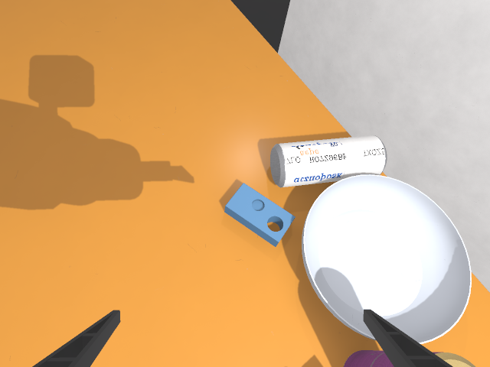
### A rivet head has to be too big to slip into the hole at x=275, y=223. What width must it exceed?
2 centimeters.

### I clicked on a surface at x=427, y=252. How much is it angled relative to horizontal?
34°.

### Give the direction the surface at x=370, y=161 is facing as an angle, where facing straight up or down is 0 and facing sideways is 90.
42°.

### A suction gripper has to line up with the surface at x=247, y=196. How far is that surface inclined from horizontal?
0°.

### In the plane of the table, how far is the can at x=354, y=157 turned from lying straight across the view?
10°.

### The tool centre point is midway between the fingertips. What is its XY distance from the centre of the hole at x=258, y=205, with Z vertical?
14 centimeters.

